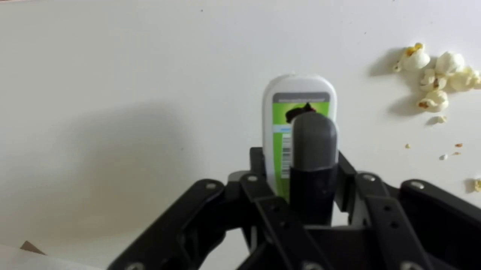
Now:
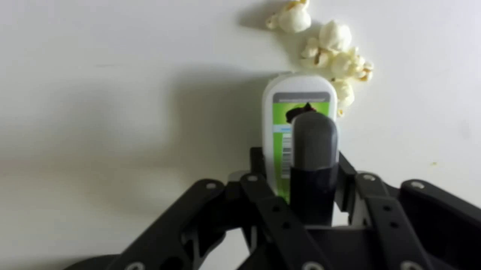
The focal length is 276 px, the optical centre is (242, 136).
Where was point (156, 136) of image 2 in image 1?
hidden
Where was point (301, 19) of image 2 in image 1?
[423, 59]
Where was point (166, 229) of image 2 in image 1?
on the gripper
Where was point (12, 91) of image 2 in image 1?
[216, 166]
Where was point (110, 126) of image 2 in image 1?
hidden
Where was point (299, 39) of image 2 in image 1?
[419, 73]
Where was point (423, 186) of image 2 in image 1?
on the gripper
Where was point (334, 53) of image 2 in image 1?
[450, 75]
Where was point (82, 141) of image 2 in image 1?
hidden
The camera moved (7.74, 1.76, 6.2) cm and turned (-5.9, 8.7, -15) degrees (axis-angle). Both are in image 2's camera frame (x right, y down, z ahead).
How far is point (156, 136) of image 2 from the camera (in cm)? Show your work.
Same point in image 1: hidden, so can't triangulate
Depth by eye ≈ 17.5 cm
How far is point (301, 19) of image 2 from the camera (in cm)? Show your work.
Same point in image 1: (423, 59)
Lens distortion: small
With the camera's turn undone = (423, 59) rotated by (5.9, -8.7, 15) degrees = (388, 78)
Parallax in x = 388 − 301 = 87 px
Pixels from centre = 388 − 242 = 146 px
Depth = (focal length × move right − pixels from centre × move ahead) / parallax = (276 × 7.74 − 146 × 6.2) / 87 = (2136.24 − 905.2) / 87 = 1231.04 / 87 = 14.1 cm
